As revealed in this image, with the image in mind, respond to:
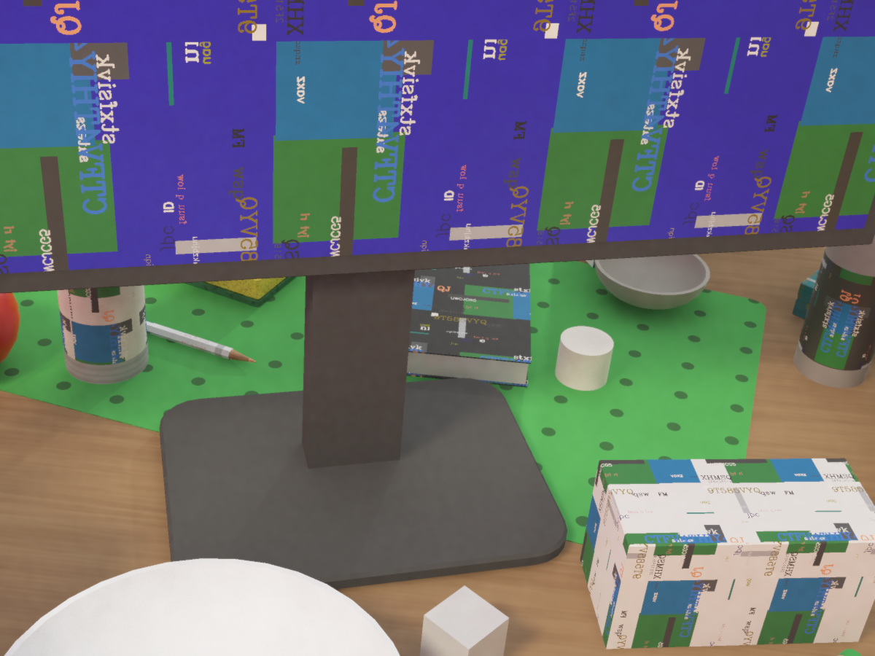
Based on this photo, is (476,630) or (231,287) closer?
(476,630)

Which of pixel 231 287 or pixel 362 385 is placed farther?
pixel 231 287

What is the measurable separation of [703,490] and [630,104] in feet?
0.660

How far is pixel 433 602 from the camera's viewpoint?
2.079 feet

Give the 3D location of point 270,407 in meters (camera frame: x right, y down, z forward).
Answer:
(-0.105, 0.049, 0.748)

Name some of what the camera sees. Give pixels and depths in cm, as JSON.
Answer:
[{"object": "cylinder", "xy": [584, 358], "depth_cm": 79.3}, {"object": "monitor", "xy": [396, 188], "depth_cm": 60.2}]

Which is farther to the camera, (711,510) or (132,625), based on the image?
(711,510)

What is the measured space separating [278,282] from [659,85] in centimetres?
36.6

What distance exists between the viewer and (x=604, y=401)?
2.621ft

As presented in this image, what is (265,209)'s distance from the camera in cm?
59.1

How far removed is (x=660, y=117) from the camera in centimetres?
61.7

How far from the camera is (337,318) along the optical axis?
0.649 m

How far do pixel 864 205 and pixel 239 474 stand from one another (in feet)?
1.279

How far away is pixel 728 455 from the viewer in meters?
0.759

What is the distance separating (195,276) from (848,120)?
1.172 feet

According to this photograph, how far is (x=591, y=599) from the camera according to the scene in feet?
2.111

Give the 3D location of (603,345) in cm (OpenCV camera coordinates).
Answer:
(11.1, 1.2, 80.3)

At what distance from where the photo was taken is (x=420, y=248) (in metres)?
0.625
